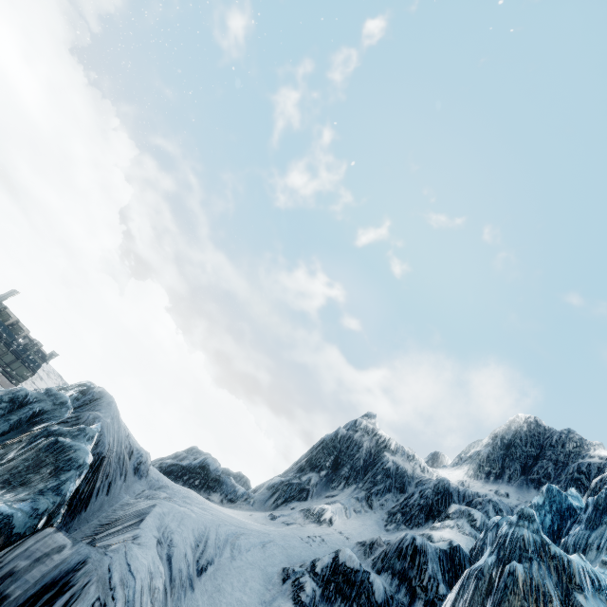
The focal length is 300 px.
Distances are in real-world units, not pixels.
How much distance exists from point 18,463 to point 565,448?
33.5 metres

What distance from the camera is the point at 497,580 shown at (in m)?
7.63

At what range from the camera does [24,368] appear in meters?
31.9

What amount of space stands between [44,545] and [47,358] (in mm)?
52512

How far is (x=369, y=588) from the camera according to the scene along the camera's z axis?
970cm

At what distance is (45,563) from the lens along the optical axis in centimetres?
412

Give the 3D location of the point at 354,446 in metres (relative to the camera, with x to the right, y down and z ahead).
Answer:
(3.94, 11.08, 23.56)

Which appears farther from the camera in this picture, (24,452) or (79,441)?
(79,441)

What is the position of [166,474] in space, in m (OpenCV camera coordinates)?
(-7.99, 9.99, 17.70)

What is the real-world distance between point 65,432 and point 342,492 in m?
18.0

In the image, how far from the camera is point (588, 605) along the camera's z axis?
7.07 m

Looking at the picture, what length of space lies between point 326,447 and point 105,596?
20.9 m

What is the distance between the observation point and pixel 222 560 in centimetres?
908

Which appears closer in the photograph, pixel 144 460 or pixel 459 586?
pixel 459 586

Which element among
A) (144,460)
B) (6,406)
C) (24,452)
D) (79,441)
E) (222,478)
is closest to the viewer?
(24,452)

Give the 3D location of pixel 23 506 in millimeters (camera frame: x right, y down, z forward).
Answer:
(-4650, 3375, 5035)

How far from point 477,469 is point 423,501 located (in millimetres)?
9399

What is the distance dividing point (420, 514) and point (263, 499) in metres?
9.29

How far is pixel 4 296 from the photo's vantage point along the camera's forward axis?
3528 cm

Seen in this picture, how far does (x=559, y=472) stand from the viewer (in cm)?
2223

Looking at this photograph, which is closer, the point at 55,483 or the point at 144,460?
the point at 55,483

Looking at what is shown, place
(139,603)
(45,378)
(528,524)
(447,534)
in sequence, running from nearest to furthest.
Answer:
(139,603) < (528,524) < (447,534) < (45,378)

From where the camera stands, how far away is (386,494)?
763 inches
